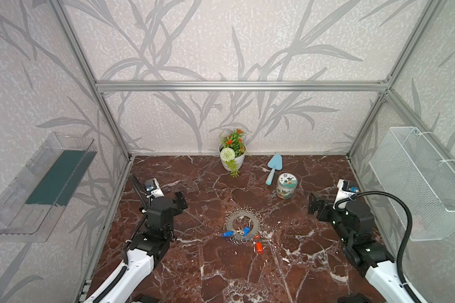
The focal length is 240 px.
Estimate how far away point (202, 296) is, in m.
0.804
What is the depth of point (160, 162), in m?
1.212
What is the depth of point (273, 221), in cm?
99.1
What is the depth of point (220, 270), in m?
0.862
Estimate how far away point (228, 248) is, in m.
0.913
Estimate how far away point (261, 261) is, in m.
0.884
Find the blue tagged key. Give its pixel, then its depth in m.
(246, 231), 0.958 m
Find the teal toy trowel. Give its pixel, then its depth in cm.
(276, 162), 119.4 cm
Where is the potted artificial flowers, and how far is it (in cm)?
(232, 148), 105.1 cm
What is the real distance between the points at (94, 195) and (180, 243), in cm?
42.6
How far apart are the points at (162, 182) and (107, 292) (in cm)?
70.3
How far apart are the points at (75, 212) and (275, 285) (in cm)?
78.0
